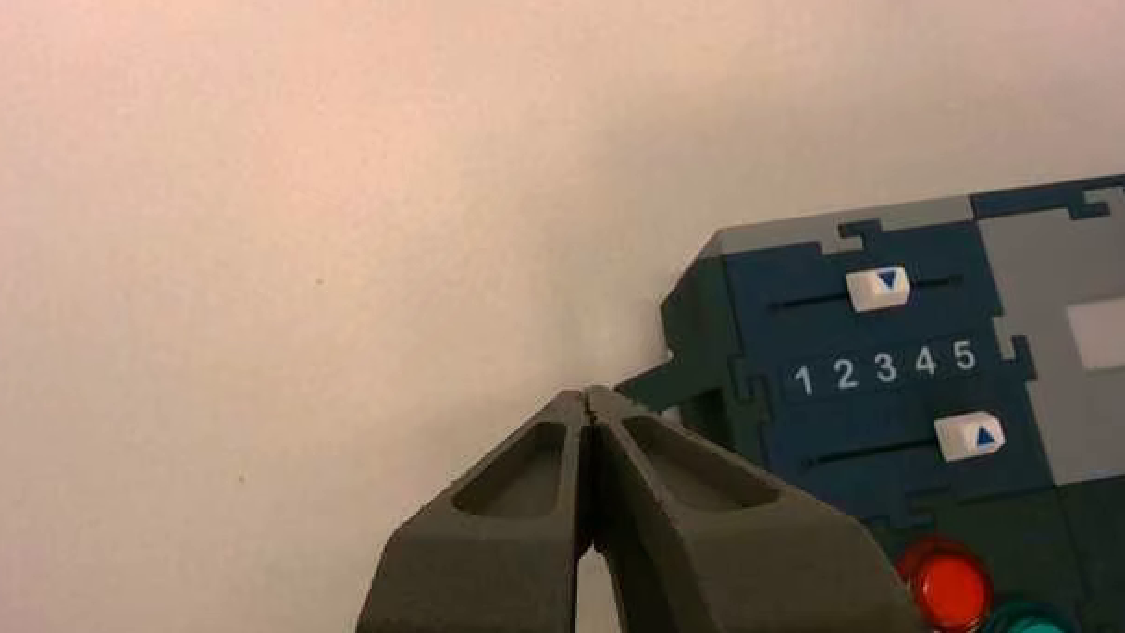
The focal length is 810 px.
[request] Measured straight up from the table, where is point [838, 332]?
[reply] Around 8.6 centimeters.
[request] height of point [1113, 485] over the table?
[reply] Around 8.6 centimeters.
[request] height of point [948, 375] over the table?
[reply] Around 8.7 centimeters.
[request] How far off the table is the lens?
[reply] Around 36.6 centimeters.
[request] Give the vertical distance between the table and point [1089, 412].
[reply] Around 8.5 centimeters.
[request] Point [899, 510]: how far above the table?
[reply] Around 8.6 centimeters.
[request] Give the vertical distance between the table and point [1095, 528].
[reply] Around 8.6 centimeters.
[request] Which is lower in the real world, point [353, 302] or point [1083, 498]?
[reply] Point [353, 302].
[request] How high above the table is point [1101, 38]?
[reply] Around 0.0 centimeters.
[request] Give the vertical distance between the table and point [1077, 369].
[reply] Around 8.5 centimeters.
